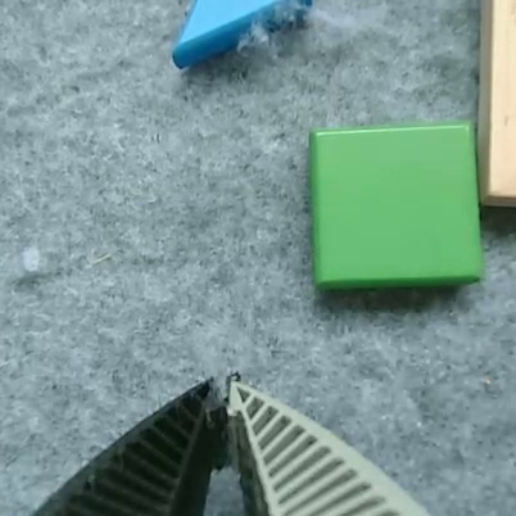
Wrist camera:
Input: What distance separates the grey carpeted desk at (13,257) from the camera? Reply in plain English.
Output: The grey carpeted desk at (13,257) lies at roughly 140 millimeters from the camera.
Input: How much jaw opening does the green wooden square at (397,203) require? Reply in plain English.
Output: In reality, the green wooden square at (397,203) is 35 millimeters wide.
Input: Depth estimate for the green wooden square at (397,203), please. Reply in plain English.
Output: The green wooden square at (397,203) is at a depth of 124 millimeters.
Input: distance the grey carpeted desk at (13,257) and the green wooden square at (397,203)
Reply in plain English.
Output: A straight line from the grey carpeted desk at (13,257) to the green wooden square at (397,203) would be 91 millimeters long.
